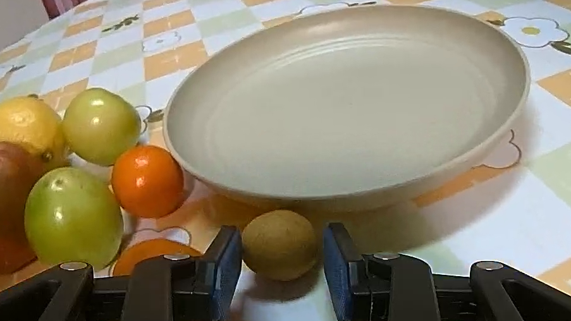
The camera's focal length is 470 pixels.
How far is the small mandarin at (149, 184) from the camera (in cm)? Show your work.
Physical size ≈ 3.5 cm
Edge pixels: (127, 151), (169, 214)
Apparent size = sqrt((169 - 127)^2 + (214 - 151)^2) = 76 px
Distance from the camera = focal length * physical size / apparent size = 470 * 3.5 / 76 = 21.6 cm
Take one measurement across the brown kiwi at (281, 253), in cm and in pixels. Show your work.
Physical size ≈ 2.5 cm
Edge pixels: (281, 209), (281, 282)
Apparent size = 282 - 209 = 73 px
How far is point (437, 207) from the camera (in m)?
0.187
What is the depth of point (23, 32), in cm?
117.1
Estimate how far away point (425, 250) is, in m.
0.171
